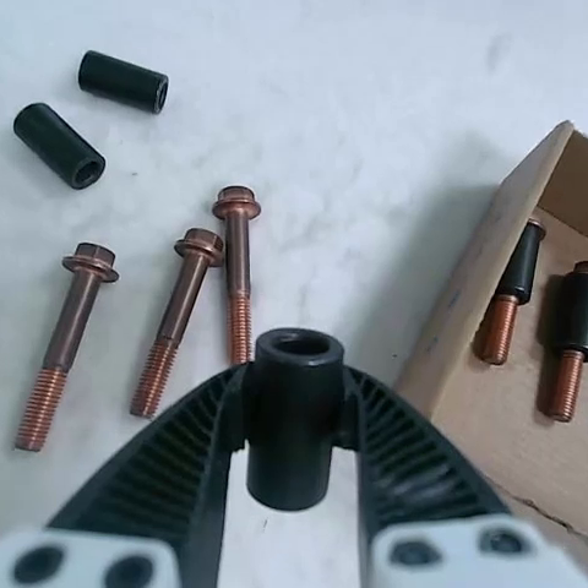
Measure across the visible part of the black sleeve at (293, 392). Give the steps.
True size ≈ 4.1 cm
Endpoints: (288, 511), (297, 329)
Size in pixels = sqrt((297 - 288)^2 + (511 - 329)^2) = 182 px
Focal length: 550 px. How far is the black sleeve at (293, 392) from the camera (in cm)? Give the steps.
Depth = focal length * true size / size in pixels = 550 * 4.1 / 182 = 12.4 cm
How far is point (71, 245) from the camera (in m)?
0.22
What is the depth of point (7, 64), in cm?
24.4
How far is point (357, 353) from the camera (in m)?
0.23
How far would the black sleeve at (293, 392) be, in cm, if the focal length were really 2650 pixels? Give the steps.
Depth = focal length * true size / size in pixels = 2650 * 4.1 / 182 = 59.7 cm
